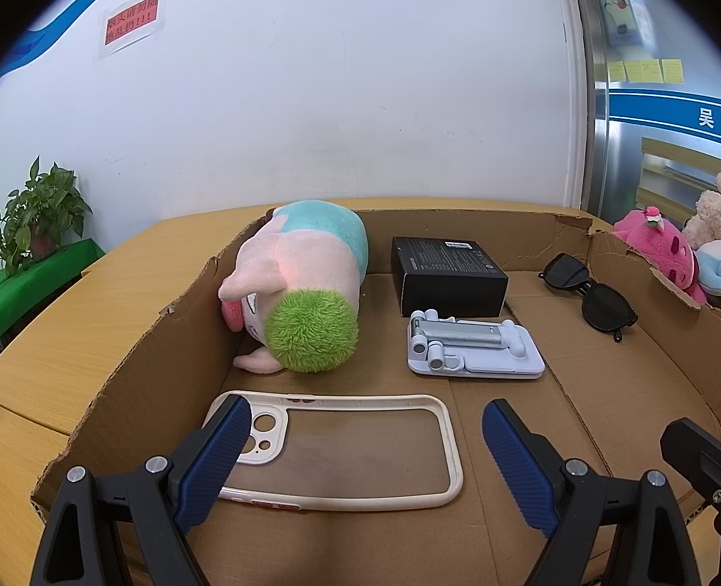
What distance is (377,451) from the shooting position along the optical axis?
0.544ft

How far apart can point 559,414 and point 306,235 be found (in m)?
0.23

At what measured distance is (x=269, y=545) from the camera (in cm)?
11.3

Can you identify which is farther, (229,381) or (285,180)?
(285,180)

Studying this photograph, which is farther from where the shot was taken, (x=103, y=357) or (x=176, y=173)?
(x=176, y=173)

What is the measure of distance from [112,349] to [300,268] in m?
0.25

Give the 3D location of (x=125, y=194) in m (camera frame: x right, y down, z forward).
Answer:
(-0.789, -0.343, 0.817)

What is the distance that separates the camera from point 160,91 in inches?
26.63

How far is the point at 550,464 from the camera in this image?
0.06m

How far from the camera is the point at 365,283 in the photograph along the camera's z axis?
35.6 cm

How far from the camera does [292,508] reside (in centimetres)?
13.2

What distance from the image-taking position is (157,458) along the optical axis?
0.214 ft

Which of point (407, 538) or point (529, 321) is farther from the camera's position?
point (529, 321)

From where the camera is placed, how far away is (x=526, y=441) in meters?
0.07

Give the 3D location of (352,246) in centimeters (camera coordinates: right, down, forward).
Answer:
(-0.7, -3.9, 26.7)

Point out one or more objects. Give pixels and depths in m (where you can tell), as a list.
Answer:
- cream phone case (344, 448): 0.168 m
- black box (447, 273): 0.276 m
- shallow cardboard tray (127, 366): 0.121 m
- wooden table (81, 324)
- pale blue phone stand (472, 353): 0.223 m

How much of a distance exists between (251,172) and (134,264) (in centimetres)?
45.4

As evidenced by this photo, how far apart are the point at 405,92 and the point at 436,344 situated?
30.68 inches
